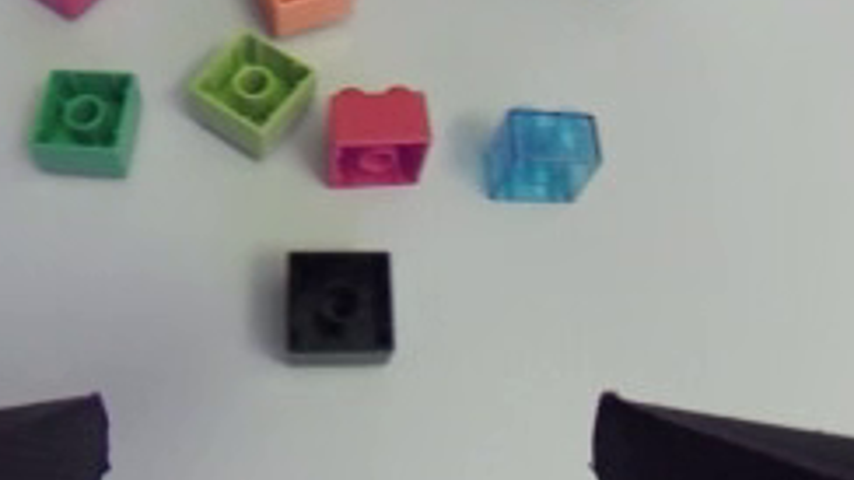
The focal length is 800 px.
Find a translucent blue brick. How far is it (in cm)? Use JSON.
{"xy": [544, 159], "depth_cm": 25.7}
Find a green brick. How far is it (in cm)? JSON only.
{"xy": [92, 106], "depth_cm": 26.3}
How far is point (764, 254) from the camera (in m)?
0.28
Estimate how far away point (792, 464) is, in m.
0.06
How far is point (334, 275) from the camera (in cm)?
24.5
